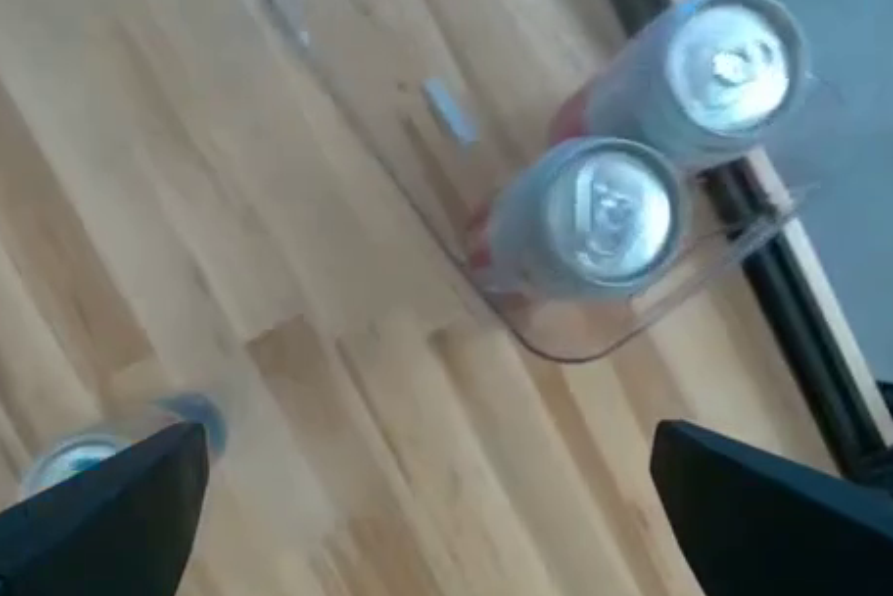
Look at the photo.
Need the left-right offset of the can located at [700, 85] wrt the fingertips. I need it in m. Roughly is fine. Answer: Something like 0.11 m to the right.
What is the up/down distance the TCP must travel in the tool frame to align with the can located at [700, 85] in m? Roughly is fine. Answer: Approximately 0.06 m up.
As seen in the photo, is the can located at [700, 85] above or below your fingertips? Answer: In the photo, the can located at [700, 85] is above the fingertips.
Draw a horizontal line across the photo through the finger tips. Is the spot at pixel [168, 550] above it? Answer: No.
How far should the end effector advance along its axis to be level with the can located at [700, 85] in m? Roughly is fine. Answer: About 0.16 m, forward only.
